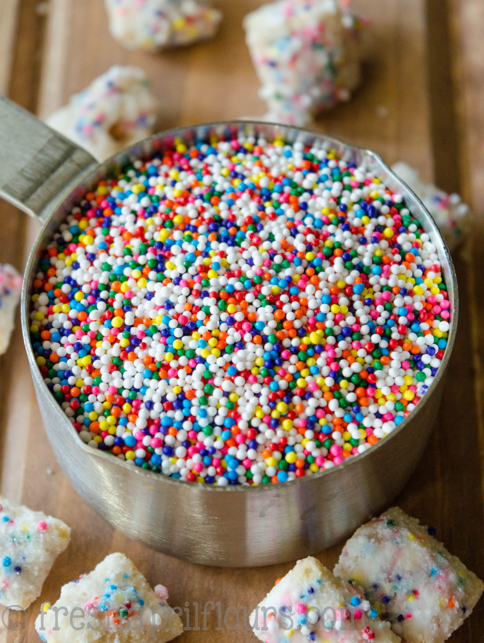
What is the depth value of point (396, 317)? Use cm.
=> 17.5 cm
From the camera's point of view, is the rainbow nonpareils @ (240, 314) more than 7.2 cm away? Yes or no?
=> yes
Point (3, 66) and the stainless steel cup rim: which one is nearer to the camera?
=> the stainless steel cup rim
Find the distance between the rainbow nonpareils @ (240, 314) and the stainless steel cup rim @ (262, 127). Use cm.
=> 4.2 cm
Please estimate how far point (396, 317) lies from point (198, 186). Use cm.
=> 4.5 cm
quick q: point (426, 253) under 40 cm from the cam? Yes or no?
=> yes
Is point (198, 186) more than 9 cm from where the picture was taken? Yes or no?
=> yes
